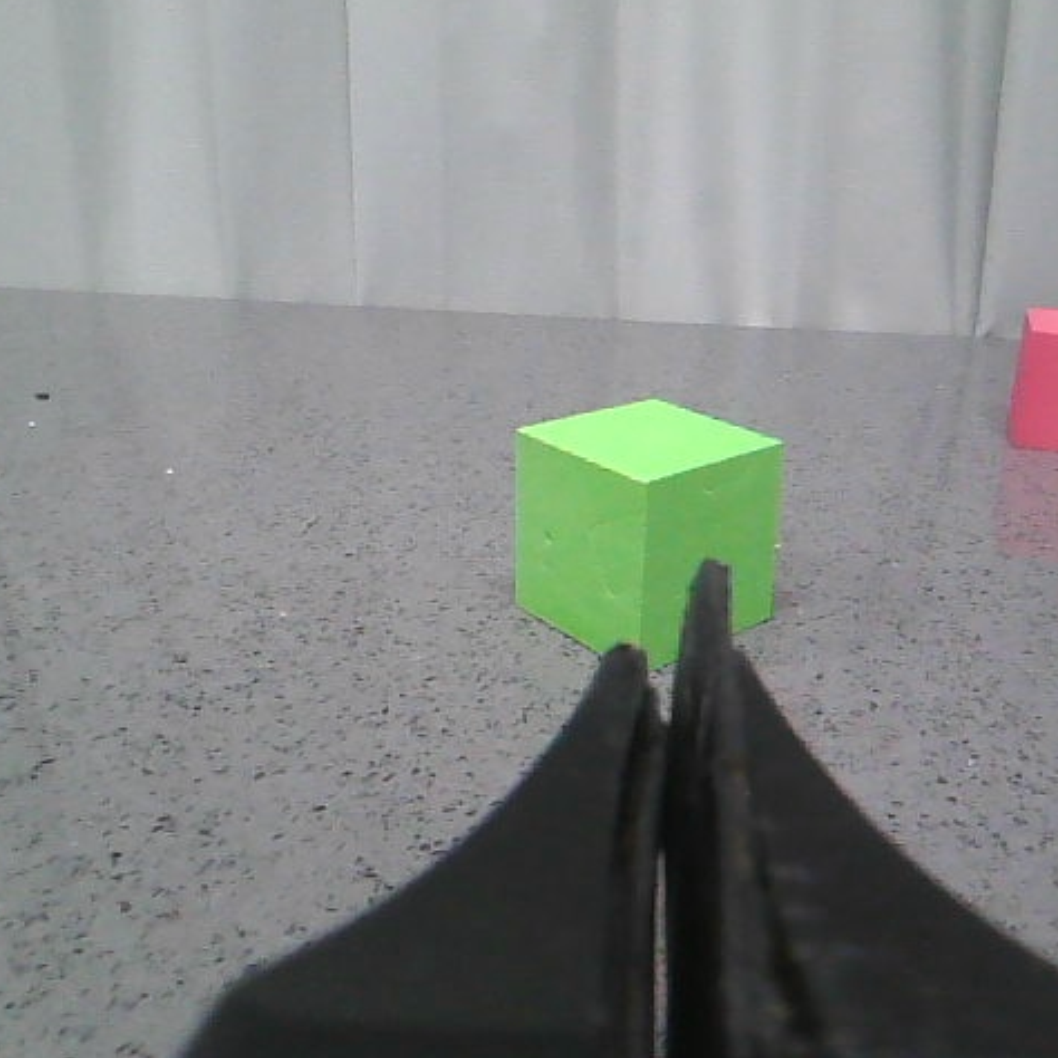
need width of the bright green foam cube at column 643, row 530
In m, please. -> Probably around 0.084 m.
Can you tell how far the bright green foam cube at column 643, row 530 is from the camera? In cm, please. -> I'd say 30.6 cm.
